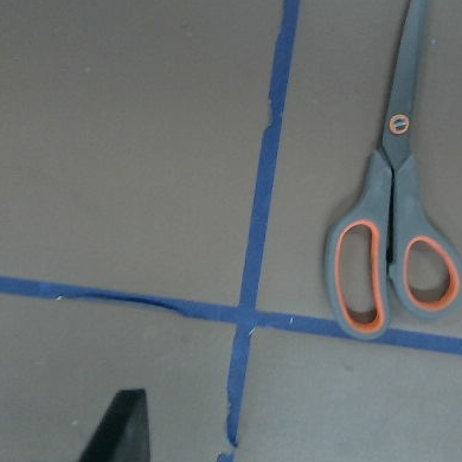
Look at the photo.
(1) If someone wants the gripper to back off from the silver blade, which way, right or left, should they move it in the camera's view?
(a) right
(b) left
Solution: b
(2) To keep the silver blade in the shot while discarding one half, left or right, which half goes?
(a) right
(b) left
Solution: b
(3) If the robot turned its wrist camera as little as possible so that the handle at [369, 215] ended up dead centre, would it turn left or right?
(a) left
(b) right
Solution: b
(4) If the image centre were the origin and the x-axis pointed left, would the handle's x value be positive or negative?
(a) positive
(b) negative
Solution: b
